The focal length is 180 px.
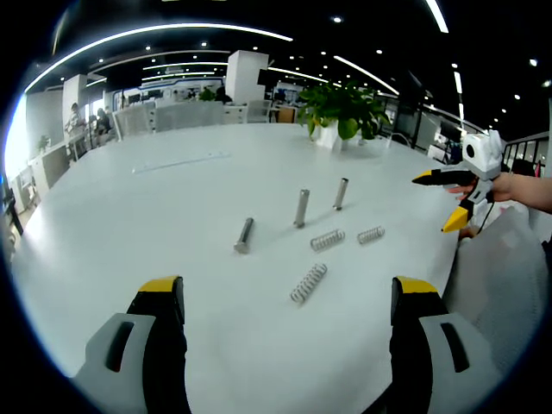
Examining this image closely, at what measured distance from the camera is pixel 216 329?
12.6 cm

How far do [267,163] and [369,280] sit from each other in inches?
15.09

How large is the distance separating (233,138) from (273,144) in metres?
0.18

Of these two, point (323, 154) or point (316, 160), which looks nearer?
point (316, 160)

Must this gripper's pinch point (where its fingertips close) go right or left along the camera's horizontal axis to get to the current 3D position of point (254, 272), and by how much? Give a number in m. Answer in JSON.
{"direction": "left", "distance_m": 0.036}

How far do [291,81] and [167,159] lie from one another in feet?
20.28

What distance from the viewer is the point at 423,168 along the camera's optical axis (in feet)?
2.51

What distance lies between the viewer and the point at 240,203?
305 millimetres

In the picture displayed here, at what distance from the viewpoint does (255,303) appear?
0.16m

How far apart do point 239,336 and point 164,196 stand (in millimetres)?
286

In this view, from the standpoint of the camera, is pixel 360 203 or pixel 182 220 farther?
pixel 360 203

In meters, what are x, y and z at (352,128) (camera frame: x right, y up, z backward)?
(0.248, 0.264, -0.586)

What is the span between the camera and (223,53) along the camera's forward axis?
4.10 metres

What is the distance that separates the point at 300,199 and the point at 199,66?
255.01 inches

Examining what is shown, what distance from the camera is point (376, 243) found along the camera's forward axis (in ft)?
0.81

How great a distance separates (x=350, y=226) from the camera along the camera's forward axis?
28.1 cm

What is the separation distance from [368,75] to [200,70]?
5.39 meters

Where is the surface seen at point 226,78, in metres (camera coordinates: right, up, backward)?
(-1.723, 3.734, -4.411)

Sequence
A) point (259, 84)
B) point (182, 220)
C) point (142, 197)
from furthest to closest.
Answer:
point (259, 84)
point (142, 197)
point (182, 220)

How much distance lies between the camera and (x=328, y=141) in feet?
2.31

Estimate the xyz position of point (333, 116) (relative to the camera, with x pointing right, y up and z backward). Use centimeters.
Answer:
(18.1, 30.9, -59.2)

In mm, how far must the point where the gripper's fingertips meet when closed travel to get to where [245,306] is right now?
70

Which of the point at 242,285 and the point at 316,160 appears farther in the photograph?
the point at 316,160

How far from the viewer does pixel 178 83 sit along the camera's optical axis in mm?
4226

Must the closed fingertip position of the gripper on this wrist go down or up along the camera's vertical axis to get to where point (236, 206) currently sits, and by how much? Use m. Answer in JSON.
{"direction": "up", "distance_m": 0.050}

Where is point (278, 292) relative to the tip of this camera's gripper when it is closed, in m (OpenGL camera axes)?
(-0.009, -0.035, -0.055)

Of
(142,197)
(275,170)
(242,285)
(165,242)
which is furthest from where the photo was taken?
(275,170)
